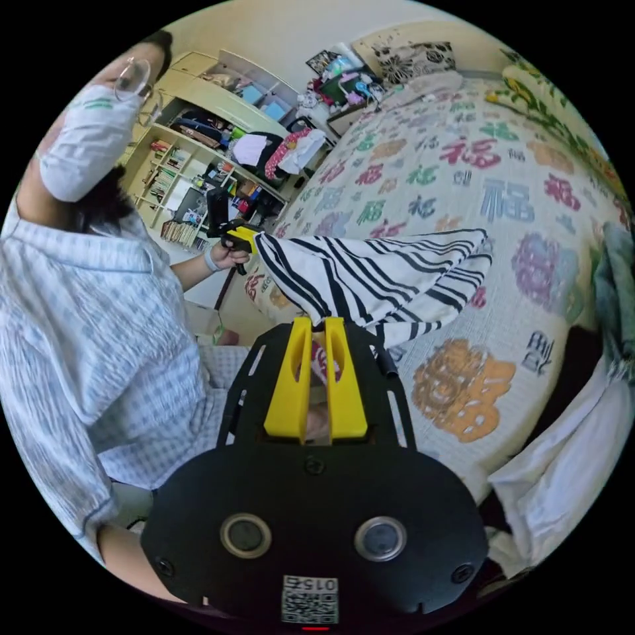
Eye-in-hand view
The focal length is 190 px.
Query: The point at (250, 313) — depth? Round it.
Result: The point at (250, 313) has a depth from the camera of 1.94 m.
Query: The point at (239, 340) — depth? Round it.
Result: The point at (239, 340) has a depth from the camera of 1.92 m.
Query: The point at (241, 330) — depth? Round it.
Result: The point at (241, 330) has a depth from the camera of 1.96 m.
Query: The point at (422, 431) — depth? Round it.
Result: The point at (422, 431) has a depth from the camera of 0.26 m.
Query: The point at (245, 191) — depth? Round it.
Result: The point at (245, 191) has a depth from the camera of 1.75 m.
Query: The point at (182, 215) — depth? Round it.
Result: The point at (182, 215) has a depth from the camera of 1.75 m.
